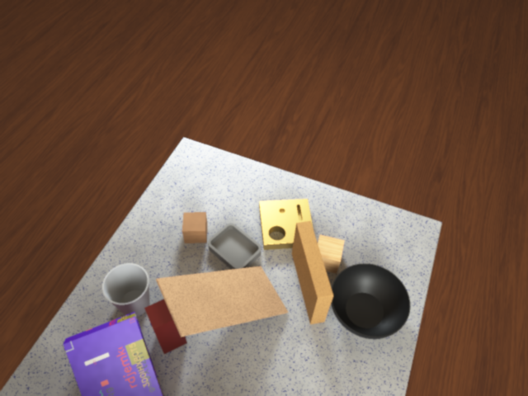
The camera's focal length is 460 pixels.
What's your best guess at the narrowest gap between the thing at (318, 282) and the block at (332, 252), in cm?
0.7 centimeters
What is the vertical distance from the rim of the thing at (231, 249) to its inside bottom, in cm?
1.6 centimeters
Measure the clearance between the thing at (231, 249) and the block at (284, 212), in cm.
0.7 centimeters
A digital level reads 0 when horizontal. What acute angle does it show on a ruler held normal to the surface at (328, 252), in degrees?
90 deg
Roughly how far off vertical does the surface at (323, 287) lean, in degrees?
90 deg
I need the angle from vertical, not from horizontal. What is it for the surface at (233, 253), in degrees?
90 deg
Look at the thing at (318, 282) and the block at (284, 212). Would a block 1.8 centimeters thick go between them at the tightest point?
no
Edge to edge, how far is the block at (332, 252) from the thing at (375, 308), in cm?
2.0 centimeters
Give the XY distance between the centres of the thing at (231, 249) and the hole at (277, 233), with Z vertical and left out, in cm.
9.9 centimeters
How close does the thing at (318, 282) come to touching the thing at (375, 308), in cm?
1.0 centimeters
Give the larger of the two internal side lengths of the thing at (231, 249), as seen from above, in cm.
9.2 centimeters
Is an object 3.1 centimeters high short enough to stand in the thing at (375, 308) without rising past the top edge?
yes
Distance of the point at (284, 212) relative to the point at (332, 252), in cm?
16.3 centimeters
